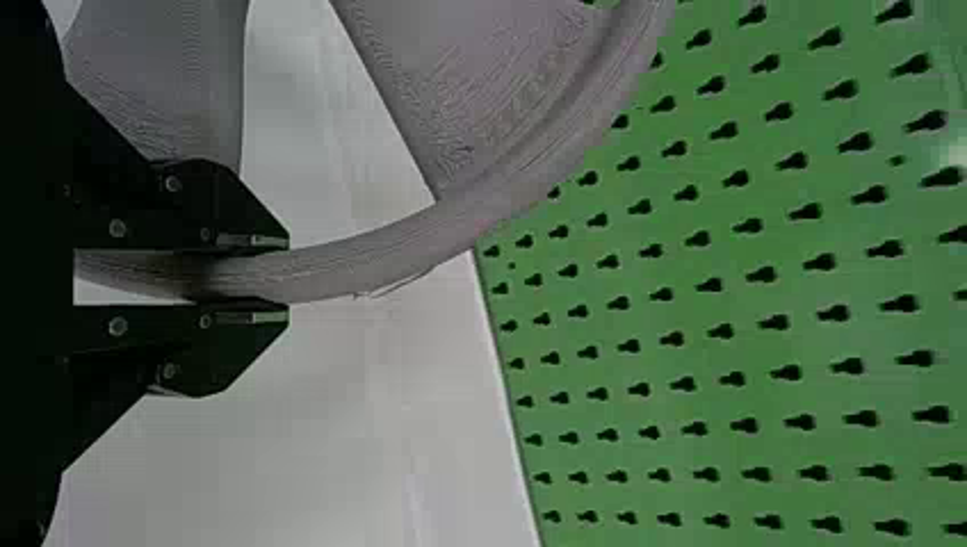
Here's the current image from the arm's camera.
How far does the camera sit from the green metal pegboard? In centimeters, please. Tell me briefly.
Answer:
It's about 50.0 centimetres away.
